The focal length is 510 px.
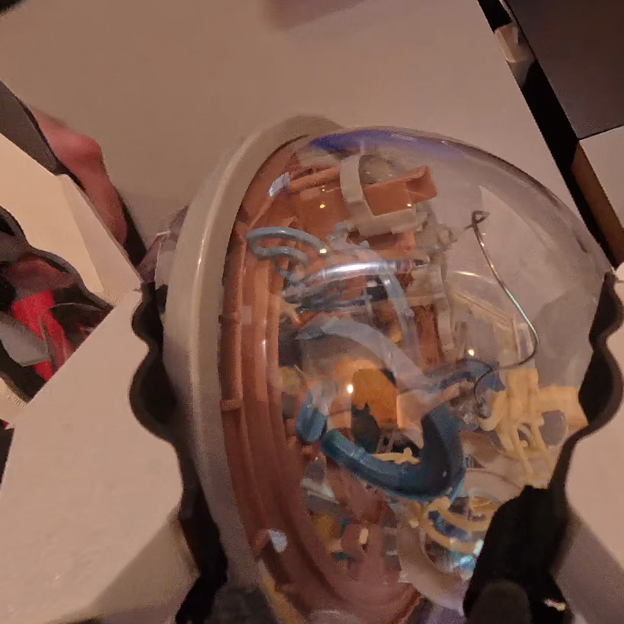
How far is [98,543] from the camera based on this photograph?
6.9 centimetres

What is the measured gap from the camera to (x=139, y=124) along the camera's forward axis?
1.509 feet

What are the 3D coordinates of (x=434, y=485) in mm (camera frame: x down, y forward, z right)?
(44, 123, 32)

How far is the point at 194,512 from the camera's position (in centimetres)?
7.2

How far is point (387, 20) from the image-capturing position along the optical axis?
0.418 metres

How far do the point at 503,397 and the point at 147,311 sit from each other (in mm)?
91

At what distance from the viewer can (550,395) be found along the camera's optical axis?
13.1 centimetres

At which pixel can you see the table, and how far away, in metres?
[176, 33], 0.486 metres

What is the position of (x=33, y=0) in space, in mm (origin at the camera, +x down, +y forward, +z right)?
(-313, 564, -272)

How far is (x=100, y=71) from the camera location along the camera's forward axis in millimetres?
497

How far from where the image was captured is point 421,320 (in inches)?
5.26

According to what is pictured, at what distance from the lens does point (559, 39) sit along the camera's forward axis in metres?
0.362

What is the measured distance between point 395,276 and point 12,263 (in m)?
0.189
